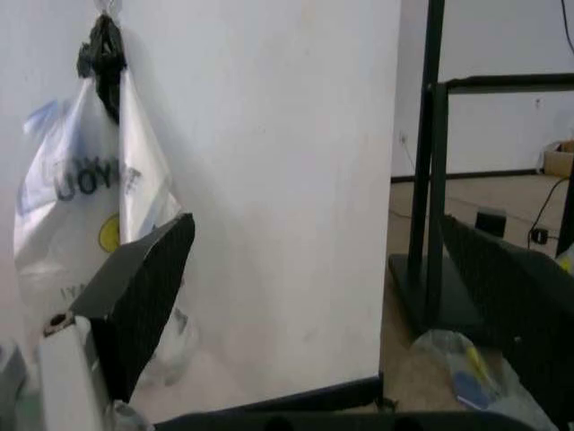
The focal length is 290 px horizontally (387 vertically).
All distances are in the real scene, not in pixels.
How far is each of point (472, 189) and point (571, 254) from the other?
187.2cm

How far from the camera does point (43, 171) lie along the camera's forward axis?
42.9cm

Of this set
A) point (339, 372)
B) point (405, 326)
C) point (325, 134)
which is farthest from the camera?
point (405, 326)

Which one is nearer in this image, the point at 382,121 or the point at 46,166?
the point at 46,166

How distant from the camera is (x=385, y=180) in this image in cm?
60.9

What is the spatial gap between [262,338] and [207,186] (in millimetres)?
264

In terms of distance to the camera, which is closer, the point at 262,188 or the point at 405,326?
the point at 262,188

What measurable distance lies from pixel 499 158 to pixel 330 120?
2.668 m

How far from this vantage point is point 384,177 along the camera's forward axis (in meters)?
0.609

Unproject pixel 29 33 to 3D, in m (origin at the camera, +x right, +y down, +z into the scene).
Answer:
(-0.383, -0.210, 0.434)

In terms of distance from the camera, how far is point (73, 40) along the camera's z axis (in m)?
0.447

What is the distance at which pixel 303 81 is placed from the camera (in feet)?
1.762

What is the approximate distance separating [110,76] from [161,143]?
0.340 ft

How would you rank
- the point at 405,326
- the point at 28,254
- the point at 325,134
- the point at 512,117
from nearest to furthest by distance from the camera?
1. the point at 28,254
2. the point at 325,134
3. the point at 405,326
4. the point at 512,117

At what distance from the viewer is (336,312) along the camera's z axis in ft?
2.112

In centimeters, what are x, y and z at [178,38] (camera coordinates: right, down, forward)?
(-17.5, -22.5, 47.8)

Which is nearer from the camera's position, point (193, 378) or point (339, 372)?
point (193, 378)

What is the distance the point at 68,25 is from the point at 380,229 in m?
0.622

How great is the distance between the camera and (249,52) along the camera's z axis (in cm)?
50.7

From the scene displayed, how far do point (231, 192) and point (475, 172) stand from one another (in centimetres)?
271.2

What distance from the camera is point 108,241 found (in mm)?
475

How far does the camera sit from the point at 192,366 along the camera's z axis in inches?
23.13

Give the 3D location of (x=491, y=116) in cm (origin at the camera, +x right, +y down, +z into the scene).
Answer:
(173.2, -64.5, 239.8)
